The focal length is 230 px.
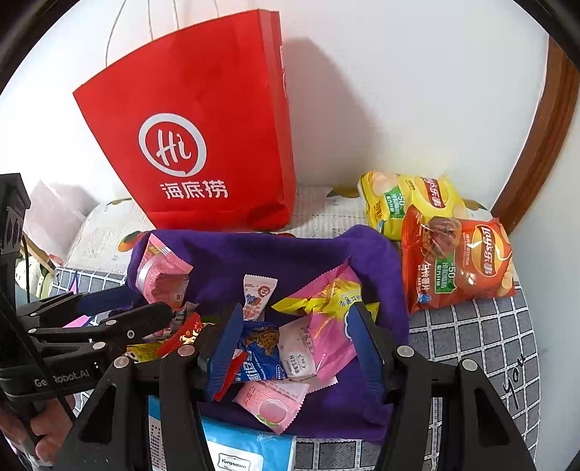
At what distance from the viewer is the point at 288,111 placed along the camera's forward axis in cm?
26.8

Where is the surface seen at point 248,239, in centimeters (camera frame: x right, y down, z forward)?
(-5.0, 0.5, 27.8)

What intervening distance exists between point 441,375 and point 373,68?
32.5 cm

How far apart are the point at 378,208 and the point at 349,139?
12.0 centimetres

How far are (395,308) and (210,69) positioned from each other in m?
0.277

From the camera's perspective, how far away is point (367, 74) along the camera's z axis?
237 millimetres

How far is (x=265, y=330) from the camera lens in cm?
20.4

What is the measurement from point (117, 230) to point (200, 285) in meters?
0.260

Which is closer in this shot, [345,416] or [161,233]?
[345,416]

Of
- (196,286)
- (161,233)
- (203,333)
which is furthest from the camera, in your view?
(161,233)

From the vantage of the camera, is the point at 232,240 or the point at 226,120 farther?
the point at 232,240

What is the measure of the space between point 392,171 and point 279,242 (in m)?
0.237

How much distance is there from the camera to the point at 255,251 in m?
0.278

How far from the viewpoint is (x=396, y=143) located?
0.316m

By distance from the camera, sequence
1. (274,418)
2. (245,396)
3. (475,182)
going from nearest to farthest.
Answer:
(274,418)
(245,396)
(475,182)

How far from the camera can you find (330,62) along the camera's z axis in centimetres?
23.1

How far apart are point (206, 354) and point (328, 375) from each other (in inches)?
5.31

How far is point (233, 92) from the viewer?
163mm

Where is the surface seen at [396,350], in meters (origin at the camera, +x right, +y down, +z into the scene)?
(0.040, 0.043, 0.073)

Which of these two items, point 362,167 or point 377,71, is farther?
point 362,167

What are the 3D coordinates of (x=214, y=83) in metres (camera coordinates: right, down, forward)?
(-0.063, -0.128, 0.155)

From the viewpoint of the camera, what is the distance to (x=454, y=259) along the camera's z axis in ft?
0.696

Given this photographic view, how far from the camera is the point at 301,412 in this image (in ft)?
0.577
